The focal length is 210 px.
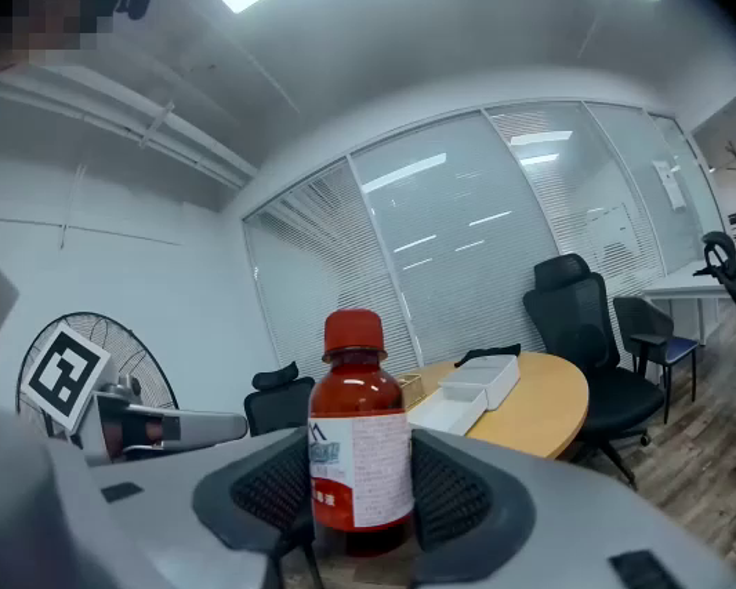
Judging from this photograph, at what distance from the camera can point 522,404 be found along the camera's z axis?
43.7cm

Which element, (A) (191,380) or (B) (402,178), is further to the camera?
(B) (402,178)

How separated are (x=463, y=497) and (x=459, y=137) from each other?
1.792 metres

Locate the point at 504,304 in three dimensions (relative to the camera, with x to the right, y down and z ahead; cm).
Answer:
(80.1, 4.0, 110.0)

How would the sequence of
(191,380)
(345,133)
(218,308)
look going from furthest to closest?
(345,133) → (218,308) → (191,380)

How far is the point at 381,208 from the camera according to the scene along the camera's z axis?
1347mm

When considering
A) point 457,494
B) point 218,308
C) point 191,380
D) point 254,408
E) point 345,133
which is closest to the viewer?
point 457,494

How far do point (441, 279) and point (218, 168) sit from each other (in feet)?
6.392

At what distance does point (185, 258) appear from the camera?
3.936 feet

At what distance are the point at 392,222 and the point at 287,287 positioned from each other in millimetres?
871

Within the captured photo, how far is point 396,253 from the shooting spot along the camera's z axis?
1.298 meters

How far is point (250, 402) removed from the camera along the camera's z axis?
1.080 metres

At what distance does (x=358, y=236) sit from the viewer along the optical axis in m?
1.374

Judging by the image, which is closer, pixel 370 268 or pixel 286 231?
pixel 370 268

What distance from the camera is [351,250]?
1.379m

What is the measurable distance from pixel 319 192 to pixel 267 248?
1.970 feet

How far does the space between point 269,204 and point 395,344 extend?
58.32 inches

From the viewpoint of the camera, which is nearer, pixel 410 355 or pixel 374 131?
pixel 410 355

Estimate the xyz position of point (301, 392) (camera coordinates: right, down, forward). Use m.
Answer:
(-0.395, 0.574, 1.113)

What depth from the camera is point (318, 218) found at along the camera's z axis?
4.820 ft

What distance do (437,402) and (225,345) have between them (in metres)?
1.327

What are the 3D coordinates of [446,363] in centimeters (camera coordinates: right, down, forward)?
(44.9, 38.4, 109.4)

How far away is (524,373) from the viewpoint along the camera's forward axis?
0.614m
